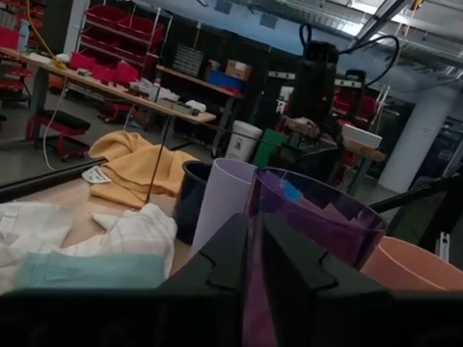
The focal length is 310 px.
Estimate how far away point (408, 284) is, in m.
0.22
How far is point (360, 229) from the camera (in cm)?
18.1
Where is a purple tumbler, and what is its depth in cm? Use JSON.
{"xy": [351, 234], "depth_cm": 18.0}
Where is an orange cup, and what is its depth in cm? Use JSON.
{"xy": [400, 271], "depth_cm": 22.3}
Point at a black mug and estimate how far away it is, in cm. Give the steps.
Position in the image: (185, 213)
Edge pixels: (179, 238), (197, 162)
Size in the image = √((197 − 179)² + (238 − 162)²) = 78 px
Actual size ≈ 11.0 cm
Distance = focal length × actual size ÷ size in the image = 310 × 11.0 ÷ 78 = 43.7 cm
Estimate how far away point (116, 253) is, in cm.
31.8
